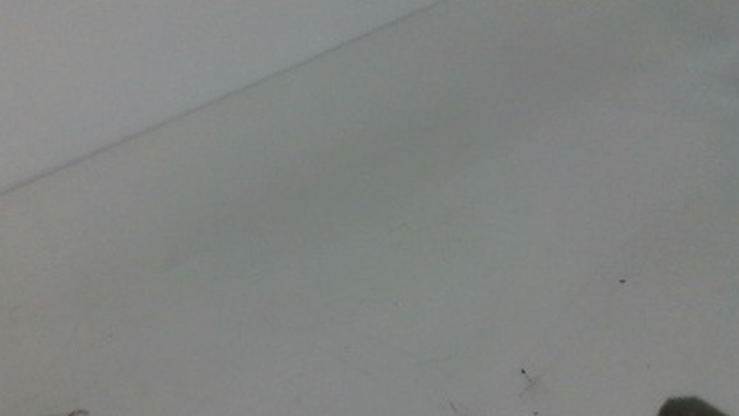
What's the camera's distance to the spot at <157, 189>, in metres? 0.697 m.
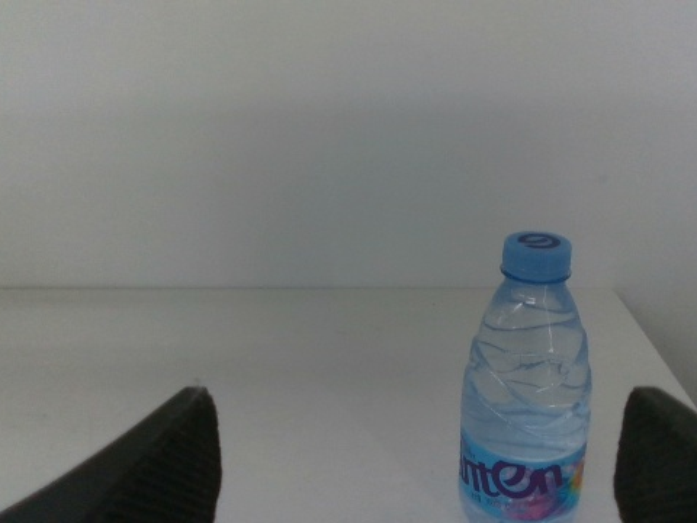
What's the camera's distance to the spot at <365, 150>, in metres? 0.595 m.
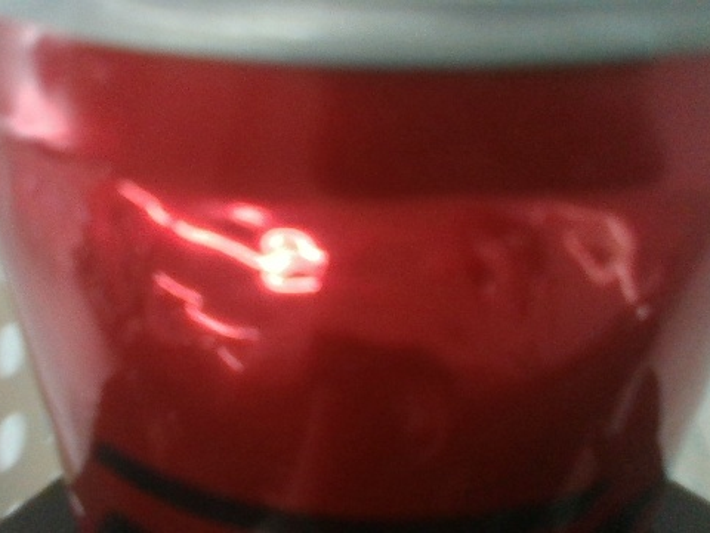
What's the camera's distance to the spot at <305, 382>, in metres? 0.157 m.
